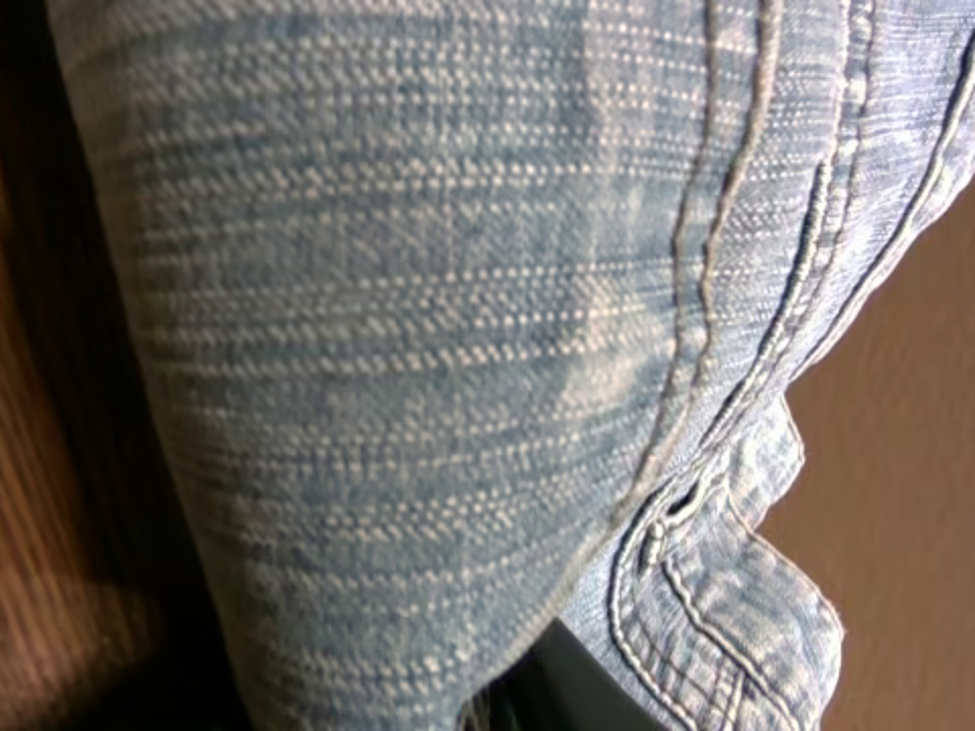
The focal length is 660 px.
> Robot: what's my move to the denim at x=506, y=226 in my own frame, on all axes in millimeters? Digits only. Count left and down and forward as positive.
-10, -59, -19
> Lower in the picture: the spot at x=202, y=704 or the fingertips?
the spot at x=202, y=704
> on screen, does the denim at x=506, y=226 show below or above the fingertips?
above
